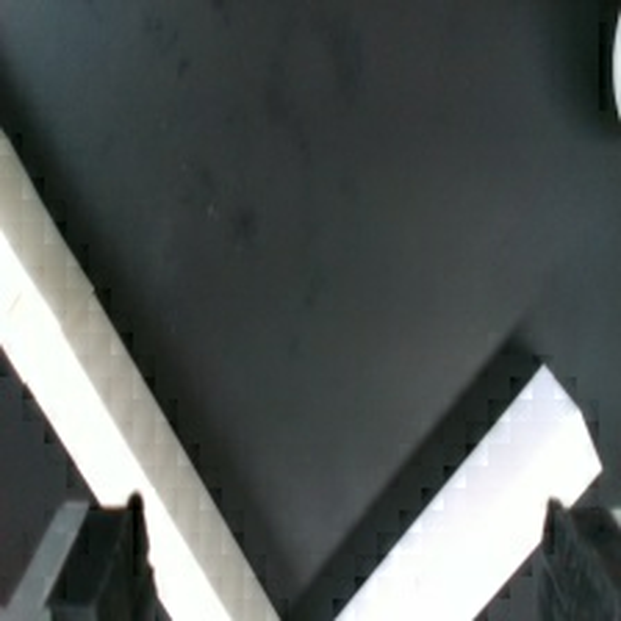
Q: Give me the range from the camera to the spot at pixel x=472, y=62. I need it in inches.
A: 7.5 in
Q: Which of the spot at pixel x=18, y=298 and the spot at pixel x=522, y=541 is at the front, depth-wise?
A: The spot at pixel x=18, y=298
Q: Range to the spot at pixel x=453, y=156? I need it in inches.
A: 7.7 in
